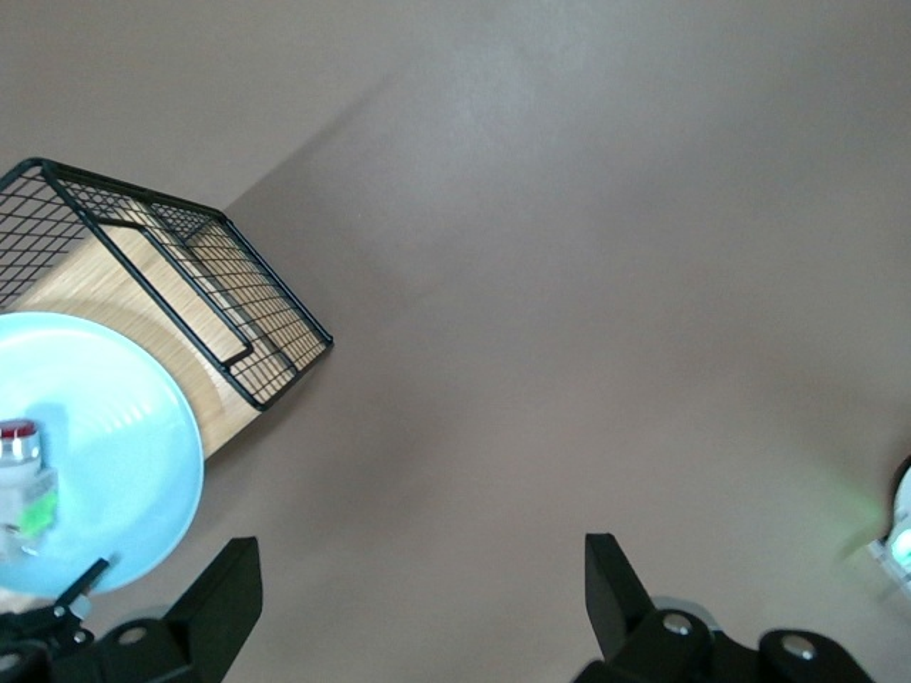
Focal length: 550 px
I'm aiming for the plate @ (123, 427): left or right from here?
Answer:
left
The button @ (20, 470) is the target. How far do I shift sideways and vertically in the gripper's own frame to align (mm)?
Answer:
263 left and 40 down
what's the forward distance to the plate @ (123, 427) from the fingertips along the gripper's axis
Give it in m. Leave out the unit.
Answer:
0.19
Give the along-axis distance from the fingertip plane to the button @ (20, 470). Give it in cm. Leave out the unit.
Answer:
18
